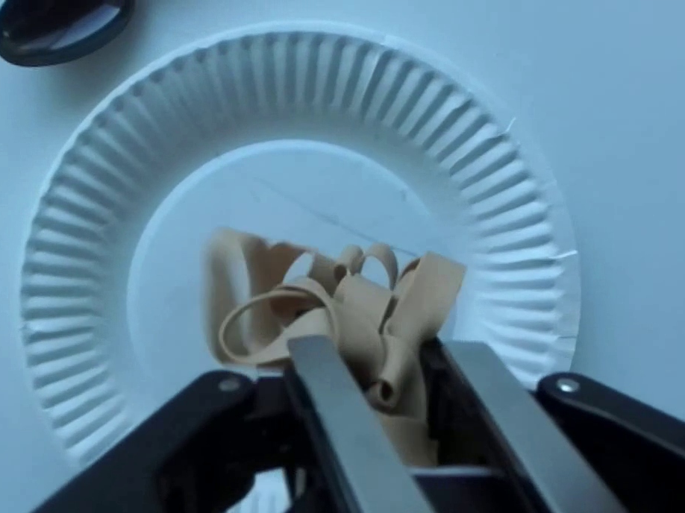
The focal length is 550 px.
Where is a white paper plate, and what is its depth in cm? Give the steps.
Location: (297, 133)
Edge pixels: (23, 272), (551, 177)
Size in pixels = √((551 − 23)² + (272 − 177)²) = 536 px
Real size ≈ 20.9 cm
Depth = focal length × real size ÷ size in pixels = 550 × 20.9 ÷ 536 = 21.4 cm
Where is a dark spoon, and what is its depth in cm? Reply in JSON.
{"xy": [48, 32], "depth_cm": 20.5}
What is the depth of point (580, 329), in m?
0.24
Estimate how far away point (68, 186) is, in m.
0.21
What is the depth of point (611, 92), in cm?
22.7
